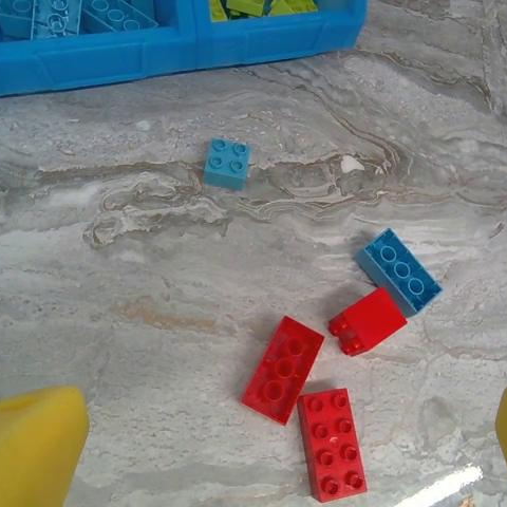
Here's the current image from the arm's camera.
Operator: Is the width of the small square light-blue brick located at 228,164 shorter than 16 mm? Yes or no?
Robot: No
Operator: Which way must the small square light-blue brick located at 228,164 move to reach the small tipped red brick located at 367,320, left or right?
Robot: Right
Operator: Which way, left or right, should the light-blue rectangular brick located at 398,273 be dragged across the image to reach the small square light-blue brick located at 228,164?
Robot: Left
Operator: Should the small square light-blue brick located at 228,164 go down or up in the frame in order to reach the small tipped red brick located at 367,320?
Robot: Down
